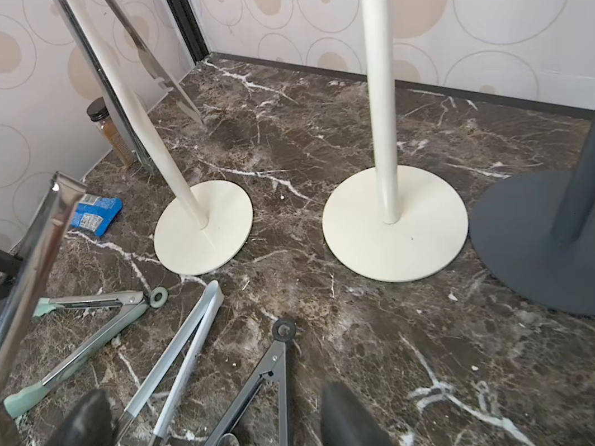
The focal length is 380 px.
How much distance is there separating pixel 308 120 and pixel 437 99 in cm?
16.3

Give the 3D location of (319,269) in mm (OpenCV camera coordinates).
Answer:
(19, 44, 419)

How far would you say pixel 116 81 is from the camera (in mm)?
302

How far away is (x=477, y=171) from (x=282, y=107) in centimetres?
27.6

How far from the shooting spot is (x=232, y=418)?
33.9cm

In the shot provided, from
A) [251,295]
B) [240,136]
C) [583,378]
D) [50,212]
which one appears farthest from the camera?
[240,136]

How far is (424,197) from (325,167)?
12.0 cm

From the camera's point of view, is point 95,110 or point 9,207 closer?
point 95,110

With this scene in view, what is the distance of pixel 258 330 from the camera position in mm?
393

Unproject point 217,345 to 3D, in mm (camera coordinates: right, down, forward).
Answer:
(-86, 118, 391)

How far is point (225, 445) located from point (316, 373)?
0.100 metres

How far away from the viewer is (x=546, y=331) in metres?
0.354

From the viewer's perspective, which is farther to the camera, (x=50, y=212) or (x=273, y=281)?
(x=273, y=281)

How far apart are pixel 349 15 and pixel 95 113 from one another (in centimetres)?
40.2

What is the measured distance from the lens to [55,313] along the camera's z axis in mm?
450

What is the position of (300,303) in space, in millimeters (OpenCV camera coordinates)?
(-1, 75, 401)

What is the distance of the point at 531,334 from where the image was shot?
0.354 metres

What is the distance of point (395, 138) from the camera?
1.128 feet

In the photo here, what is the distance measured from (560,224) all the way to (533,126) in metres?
0.141

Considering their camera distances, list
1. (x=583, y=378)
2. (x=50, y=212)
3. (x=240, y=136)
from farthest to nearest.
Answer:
(x=240, y=136) → (x=583, y=378) → (x=50, y=212)

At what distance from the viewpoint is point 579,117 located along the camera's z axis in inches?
18.55

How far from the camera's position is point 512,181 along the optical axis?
16.93 inches
